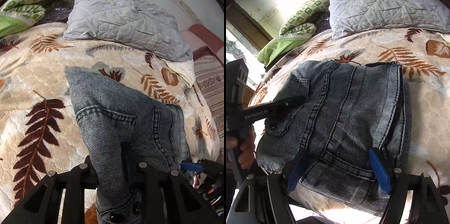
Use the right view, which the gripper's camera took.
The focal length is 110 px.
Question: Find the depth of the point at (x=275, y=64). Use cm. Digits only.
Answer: 48.9

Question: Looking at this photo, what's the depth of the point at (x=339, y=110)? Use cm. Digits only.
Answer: 13.0

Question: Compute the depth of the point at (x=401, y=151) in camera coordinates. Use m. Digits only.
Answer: 0.090

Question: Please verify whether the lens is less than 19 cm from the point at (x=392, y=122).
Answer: yes

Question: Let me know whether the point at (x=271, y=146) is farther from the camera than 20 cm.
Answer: no

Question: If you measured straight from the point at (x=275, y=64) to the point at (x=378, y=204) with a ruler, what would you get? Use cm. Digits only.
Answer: 68.6

